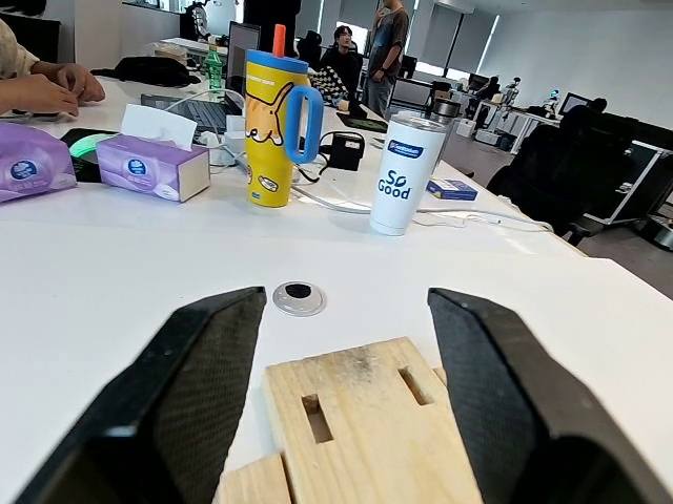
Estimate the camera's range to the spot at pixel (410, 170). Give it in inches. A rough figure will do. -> About 18 in.
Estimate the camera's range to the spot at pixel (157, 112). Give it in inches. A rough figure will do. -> About 18 in.
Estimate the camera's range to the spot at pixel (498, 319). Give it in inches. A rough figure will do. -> About 3 in.
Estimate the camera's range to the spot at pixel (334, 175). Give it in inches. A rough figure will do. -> About 26 in.
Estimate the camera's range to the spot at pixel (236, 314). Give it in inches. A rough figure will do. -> About 3 in.
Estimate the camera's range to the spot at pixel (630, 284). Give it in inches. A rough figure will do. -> About 20 in.
